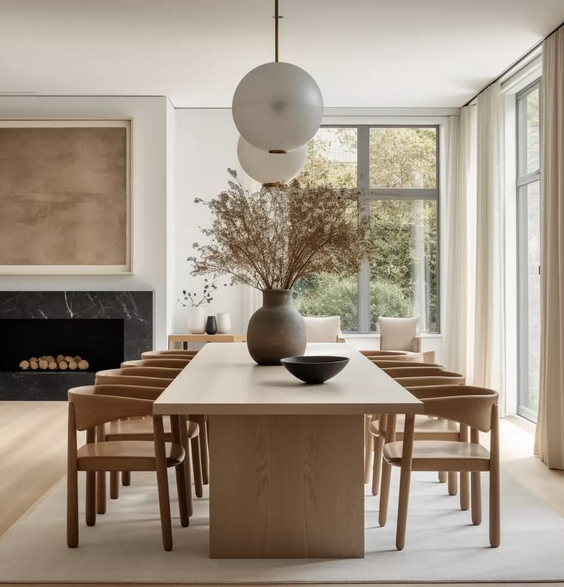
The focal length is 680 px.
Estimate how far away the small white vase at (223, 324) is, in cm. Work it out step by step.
Opposite edges: (223, 312), (223, 333)
Physical size ≈ 21.9 cm
Apparent size = 333 − 312 = 21 px
Distance = focal length × physical size ÷ apparent size = 680 × 21.9 ÷ 21 = 709.1 cm
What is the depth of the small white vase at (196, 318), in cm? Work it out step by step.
Opposite edges: (196, 306), (196, 333)
Physical size ≈ 27.8 cm
Apparent size = 333 − 306 = 27 px
Distance = focal length × physical size ÷ apparent size = 680 × 27.8 ÷ 27 = 700.1 cm
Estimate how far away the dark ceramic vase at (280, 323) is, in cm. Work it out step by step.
Opposite edges: (276, 289), (276, 365)
Physical size ≈ 37.9 cm
Apparent size = 365 − 289 = 76 px
Distance = focal length × physical size ÷ apparent size = 680 × 37.9 ÷ 76 = 339.1 cm
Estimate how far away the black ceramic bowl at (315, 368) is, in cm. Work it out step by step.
Opposite edges: (280, 361), (349, 361)
Physical size ≈ 28.2 cm
Apparent size = 349 − 280 = 69 px
Distance = focal length × physical size ÷ apparent size = 680 × 28.2 ÷ 69 = 277.9 cm
